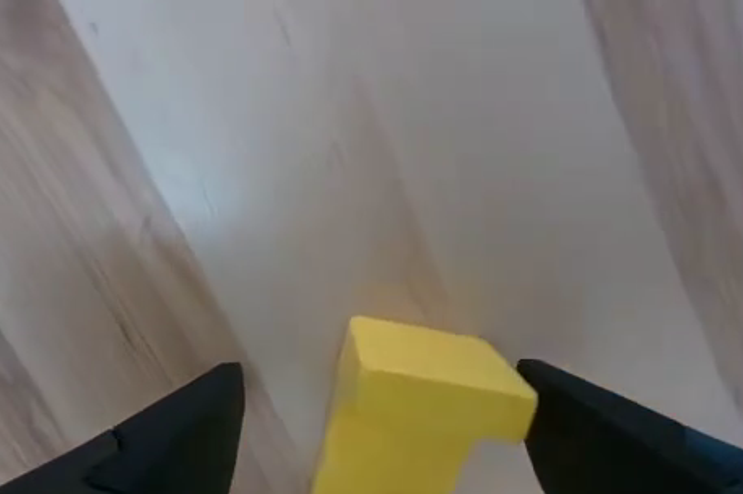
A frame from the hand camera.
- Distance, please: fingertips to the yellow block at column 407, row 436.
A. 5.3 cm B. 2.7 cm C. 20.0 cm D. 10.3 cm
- B.
